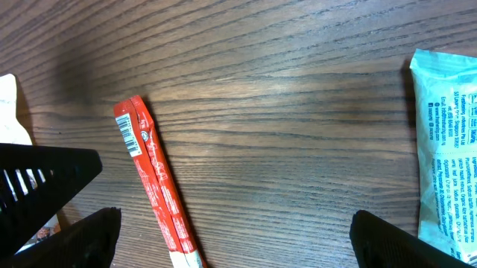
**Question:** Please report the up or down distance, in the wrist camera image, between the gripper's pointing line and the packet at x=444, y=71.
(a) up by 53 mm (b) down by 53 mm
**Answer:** a

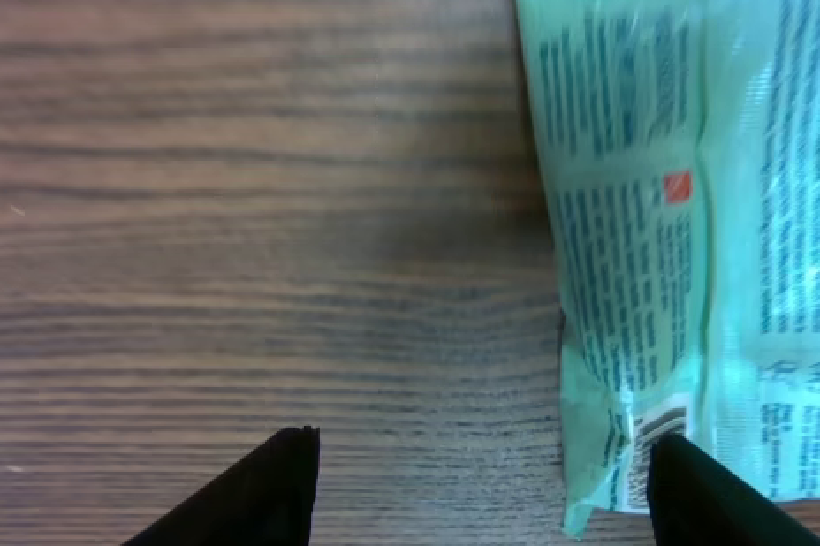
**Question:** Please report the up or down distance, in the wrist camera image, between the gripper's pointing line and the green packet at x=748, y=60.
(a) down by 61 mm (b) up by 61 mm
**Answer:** b

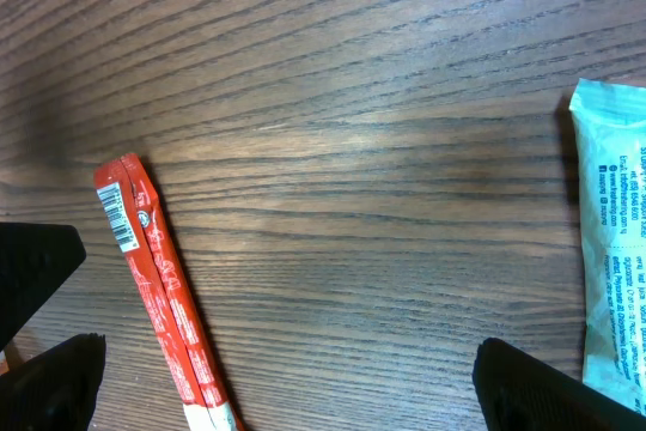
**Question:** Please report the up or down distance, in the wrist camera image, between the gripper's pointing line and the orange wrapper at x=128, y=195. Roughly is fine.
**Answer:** up by 5 mm

